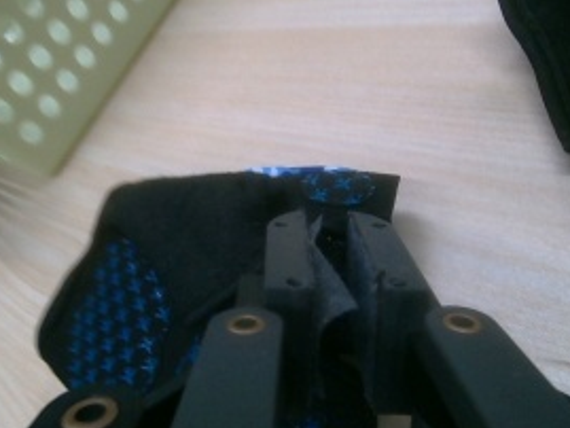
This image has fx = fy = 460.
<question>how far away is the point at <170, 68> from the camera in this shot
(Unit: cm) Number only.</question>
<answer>22.3</answer>
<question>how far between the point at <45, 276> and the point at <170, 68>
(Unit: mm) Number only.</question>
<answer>111</answer>
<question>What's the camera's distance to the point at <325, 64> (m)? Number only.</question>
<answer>0.173</answer>
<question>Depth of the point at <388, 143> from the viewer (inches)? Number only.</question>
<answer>5.6</answer>
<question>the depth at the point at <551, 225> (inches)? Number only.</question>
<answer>4.3</answer>
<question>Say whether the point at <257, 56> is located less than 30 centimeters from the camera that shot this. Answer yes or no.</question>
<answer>Yes</answer>
